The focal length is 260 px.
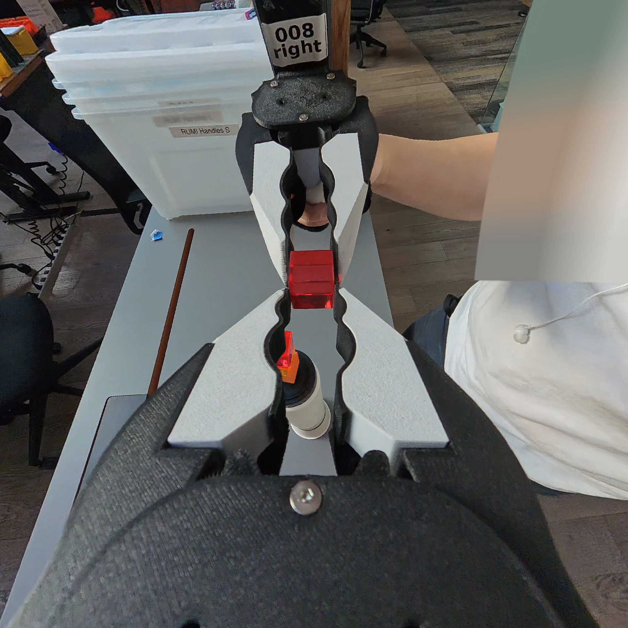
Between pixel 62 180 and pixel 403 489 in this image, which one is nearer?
pixel 403 489

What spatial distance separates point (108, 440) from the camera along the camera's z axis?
1.874 ft

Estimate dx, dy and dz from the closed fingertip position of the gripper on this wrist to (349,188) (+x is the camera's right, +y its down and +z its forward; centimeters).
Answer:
(2.2, -6.1, 0.6)

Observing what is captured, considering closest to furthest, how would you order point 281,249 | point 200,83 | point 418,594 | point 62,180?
point 418,594 < point 281,249 < point 200,83 < point 62,180

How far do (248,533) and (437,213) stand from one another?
397 mm

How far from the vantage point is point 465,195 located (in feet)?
1.06

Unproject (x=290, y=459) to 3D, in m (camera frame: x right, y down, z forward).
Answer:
(-0.047, 0.295, 0.534)

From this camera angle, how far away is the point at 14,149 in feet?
8.63

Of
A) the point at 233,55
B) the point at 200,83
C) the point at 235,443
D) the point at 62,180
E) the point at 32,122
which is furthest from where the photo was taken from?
the point at 62,180

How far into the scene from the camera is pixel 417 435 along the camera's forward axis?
0.07 m

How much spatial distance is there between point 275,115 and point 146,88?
62.9cm

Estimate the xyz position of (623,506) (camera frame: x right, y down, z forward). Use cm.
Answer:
(121.7, 75.9, 103.7)

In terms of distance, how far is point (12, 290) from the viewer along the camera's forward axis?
5.845 ft

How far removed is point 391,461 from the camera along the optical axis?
6.5 cm

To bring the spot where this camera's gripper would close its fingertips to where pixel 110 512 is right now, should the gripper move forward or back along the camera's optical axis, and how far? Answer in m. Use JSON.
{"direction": "back", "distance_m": 0.101}

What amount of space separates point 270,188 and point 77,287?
2.23 metres

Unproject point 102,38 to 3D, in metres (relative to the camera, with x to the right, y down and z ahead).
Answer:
(-0.437, -0.568, 0.544)

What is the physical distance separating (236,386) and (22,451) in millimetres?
1955

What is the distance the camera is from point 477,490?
5.4 cm

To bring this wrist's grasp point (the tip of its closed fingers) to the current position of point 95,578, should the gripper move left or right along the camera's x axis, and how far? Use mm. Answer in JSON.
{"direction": "left", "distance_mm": 33}

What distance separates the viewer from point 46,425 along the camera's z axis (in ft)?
4.40

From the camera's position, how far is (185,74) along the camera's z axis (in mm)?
553

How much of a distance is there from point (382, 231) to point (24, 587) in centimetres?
198.7

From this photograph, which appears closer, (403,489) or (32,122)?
(403,489)

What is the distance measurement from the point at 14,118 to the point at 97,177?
11.540ft

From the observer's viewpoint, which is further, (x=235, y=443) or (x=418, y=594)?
(x=235, y=443)

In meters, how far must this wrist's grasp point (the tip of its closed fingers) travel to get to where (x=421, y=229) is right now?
1.91
